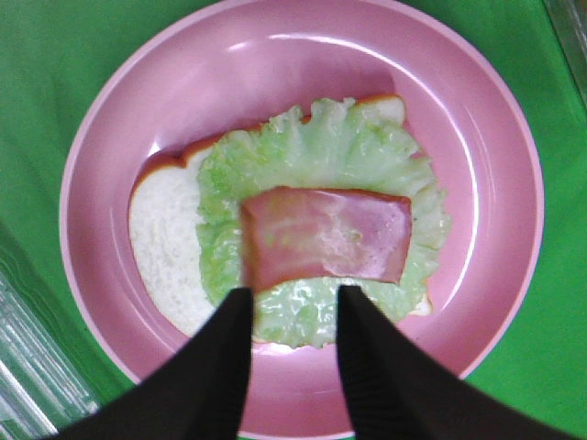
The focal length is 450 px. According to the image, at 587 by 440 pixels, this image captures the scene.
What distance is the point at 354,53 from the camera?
195 mm

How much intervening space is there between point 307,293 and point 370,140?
0.075 metres

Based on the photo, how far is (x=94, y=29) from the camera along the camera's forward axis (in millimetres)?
202

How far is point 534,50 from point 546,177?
63mm

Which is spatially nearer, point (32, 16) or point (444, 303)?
point (32, 16)

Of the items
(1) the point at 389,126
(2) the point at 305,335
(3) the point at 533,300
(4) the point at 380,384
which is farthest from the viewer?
(3) the point at 533,300

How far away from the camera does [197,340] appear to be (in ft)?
0.293

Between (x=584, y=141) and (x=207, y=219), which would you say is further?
(x=584, y=141)

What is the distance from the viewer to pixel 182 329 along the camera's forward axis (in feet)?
0.710

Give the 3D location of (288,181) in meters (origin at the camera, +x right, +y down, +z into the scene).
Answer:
(-0.001, -0.008, 0.194)

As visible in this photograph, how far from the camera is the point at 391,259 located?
0.666 feet

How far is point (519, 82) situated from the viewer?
0.719ft

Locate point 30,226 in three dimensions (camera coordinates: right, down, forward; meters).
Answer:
(-0.126, 0.013, 0.221)

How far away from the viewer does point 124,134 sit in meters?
0.196

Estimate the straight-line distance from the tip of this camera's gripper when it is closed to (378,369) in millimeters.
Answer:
44

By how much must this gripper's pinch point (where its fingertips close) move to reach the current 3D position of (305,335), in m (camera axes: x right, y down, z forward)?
(0.007, 0.034, 0.097)

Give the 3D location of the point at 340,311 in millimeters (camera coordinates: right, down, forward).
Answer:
(12, 27, 109)

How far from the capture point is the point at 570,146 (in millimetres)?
229

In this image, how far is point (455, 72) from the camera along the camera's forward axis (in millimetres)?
190

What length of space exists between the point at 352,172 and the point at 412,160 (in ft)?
0.088

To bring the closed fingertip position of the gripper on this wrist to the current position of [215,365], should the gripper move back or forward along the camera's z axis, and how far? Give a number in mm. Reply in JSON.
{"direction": "back", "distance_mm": 41}

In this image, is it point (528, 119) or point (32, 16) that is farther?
point (528, 119)

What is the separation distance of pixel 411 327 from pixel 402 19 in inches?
5.98

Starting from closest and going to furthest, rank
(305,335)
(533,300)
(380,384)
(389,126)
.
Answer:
(380,384) → (389,126) → (305,335) → (533,300)

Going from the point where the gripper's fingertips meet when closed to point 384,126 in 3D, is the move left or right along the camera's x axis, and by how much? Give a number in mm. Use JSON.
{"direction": "right", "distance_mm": 40}

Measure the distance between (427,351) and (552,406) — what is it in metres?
0.098

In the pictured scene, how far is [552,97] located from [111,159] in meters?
0.209
